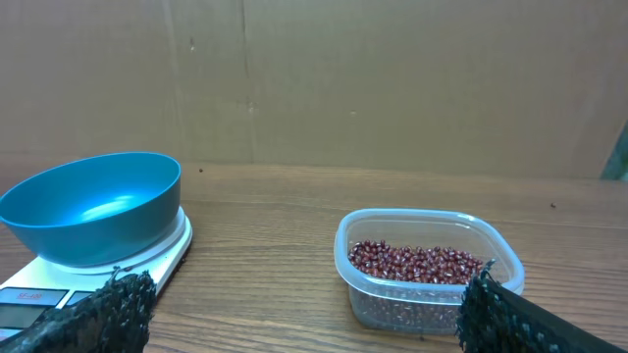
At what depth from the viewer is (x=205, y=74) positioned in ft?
1.906

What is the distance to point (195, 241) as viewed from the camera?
1.359 feet

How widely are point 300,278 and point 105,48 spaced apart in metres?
0.553

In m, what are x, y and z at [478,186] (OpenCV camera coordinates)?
(0.294, 0.021, 0.559)

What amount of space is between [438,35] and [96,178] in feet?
1.786

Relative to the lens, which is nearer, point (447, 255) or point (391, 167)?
point (447, 255)

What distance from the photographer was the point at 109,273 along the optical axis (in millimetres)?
321

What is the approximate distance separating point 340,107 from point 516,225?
1.098 ft

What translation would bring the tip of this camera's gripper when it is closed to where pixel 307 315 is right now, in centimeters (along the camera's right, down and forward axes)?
(-0.3, 10.2, 21.5)

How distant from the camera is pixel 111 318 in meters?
0.075

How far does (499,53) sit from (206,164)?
1.850 ft

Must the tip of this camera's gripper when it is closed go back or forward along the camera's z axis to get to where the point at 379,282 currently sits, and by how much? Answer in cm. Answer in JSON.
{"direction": "forward", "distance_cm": 15.6}

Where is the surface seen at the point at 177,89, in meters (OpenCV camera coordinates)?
(-0.253, -0.161, 0.599)

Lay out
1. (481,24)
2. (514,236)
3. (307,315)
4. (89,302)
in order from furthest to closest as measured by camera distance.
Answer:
(481,24) > (514,236) > (307,315) > (89,302)

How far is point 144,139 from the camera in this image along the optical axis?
0.649m

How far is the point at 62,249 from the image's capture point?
0.934ft

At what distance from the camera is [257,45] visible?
552mm

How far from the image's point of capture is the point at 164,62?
57.9 centimetres

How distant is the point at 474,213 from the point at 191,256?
0.406m

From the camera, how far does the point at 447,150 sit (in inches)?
23.45

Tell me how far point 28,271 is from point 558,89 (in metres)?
0.779

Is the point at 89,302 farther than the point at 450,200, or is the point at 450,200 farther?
the point at 450,200

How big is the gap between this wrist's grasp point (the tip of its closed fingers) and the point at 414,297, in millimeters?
180

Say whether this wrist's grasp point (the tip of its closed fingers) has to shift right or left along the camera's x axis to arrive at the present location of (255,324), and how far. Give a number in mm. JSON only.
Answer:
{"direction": "left", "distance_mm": 52}

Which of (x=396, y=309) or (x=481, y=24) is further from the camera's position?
(x=481, y=24)

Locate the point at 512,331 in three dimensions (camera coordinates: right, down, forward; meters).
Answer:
(0.047, 0.036, 0.073)

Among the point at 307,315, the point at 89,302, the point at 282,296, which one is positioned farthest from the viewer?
the point at 282,296
